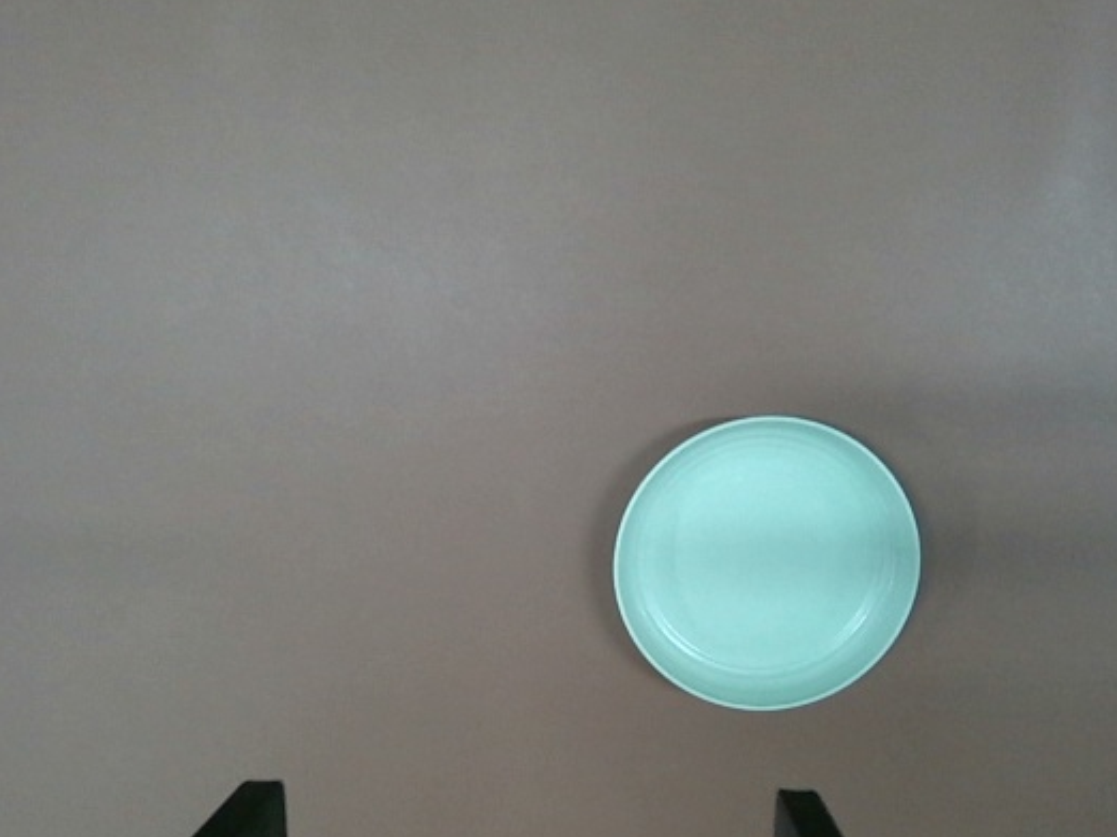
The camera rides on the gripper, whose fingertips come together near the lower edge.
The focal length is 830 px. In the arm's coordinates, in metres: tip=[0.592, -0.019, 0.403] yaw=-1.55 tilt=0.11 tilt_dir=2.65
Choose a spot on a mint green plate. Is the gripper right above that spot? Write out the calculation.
Mint green plate: pixel (771, 540)
Spot straight below the gripper: (600, 500)
Gap right in the picture ~ 0.115 m
Gap up in the picture ~ -0.028 m
Picture right, in the arm's axes = (cos(yaw), sin(yaw)) = (cos(-1.55), sin(-1.55)) = (0.021, -1.000)
Picture up, in the arm's axes = (-sin(yaw), cos(yaw)) = (1.000, 0.021)
Move = gap right * picture right + gap up * picture up = 0.115 * (0.021, -1.000) + (-0.028) * (1.000, 0.021) = (-0.026, -0.116) m
Goal = tip + move = (0.592, -0.019) + (-0.026, -0.116) = (0.566, -0.135) m
Distance to move = sqrt((-0.026)**2 + (-0.116)**2) = 0.119 m
Lined up (within 0.02 m)? 0.119 >= 0.02, so no
